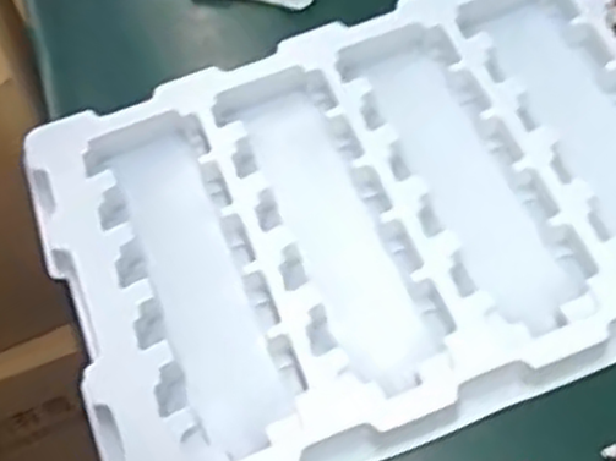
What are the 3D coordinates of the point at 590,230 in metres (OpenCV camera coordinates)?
(0.141, 0.000, 0.449)

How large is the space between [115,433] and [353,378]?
0.11m

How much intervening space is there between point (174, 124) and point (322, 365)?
17.6cm

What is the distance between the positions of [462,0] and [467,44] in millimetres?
33

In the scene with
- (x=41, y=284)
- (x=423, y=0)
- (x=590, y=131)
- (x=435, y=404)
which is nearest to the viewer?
(x=435, y=404)

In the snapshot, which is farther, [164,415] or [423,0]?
[423,0]

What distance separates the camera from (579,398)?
425 millimetres

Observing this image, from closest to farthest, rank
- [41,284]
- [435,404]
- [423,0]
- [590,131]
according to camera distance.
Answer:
[435,404]
[590,131]
[423,0]
[41,284]

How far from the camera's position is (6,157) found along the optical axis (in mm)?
535

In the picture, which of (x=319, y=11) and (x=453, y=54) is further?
(x=319, y=11)

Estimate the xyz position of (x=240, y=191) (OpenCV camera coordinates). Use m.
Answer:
(-0.036, -0.021, 0.482)

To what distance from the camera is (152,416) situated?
42.7 centimetres

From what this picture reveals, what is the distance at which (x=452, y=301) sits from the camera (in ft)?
1.44

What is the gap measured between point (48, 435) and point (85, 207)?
0.38 metres

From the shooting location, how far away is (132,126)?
51.7 cm

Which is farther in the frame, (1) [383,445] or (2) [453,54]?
(2) [453,54]

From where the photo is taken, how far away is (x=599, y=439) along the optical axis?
1.358ft

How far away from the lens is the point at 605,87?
1.625 ft

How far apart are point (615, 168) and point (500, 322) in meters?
0.11

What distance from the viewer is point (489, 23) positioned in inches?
20.70

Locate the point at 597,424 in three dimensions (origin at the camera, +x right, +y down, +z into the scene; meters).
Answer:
(0.133, 0.090, 0.417)

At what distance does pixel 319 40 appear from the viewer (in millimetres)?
533
